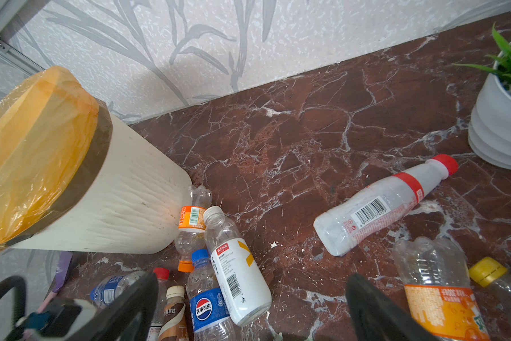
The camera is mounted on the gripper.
Q1. which direction should the robot hand go, and how much, to face the brown bottle located at (173, 313) straight on
Roughly is fine.
A1. left 0.14m, down 0.28m

Q2. distance from camera to the white bottle located at (379, 205)? Roughly is fine.
A2. about 0.25m

Q3. Given the gripper's current pointing direction, how far ahead of the fingertips is the brown bottle located at (173, 313)? Roughly is fine.
A3. about 0.14m

Q4. how far left or right do the fingers have to go to be in line with the white bottle located at (379, 205)
Roughly is fine.
A4. right 0.17m

